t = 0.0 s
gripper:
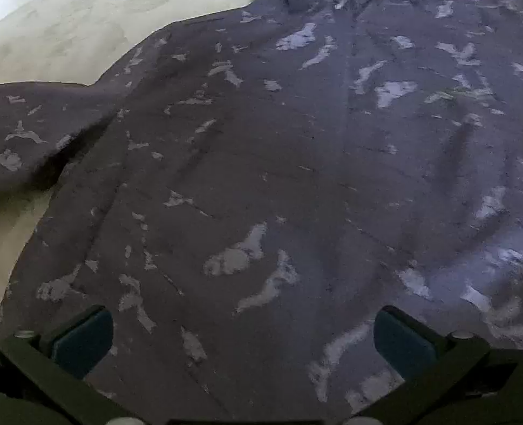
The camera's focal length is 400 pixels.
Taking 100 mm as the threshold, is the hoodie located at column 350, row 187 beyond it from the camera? yes
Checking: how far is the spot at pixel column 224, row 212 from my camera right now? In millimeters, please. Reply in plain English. Roughly 238 mm.
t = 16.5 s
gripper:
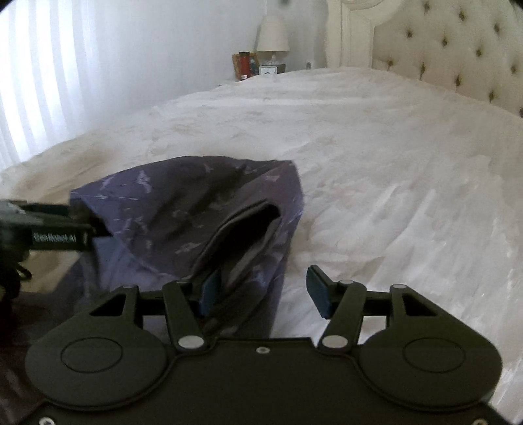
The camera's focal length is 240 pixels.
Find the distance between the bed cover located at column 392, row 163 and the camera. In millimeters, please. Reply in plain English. I'd estimate 302 mm.
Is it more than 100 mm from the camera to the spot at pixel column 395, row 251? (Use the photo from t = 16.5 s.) yes
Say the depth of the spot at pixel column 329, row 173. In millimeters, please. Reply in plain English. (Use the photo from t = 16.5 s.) Somewhere near 286 mm.
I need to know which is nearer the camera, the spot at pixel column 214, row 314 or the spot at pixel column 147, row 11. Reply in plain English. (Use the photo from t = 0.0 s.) That's the spot at pixel column 214, row 314.
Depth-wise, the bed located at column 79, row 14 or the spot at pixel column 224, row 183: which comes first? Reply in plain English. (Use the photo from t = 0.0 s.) The nearer one is the spot at pixel column 224, row 183.
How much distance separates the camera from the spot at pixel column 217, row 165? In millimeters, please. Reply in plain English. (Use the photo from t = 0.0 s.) Its depth is about 260 mm.
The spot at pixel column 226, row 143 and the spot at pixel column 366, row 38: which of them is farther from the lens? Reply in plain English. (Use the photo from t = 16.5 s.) The spot at pixel column 366, row 38 is further away.
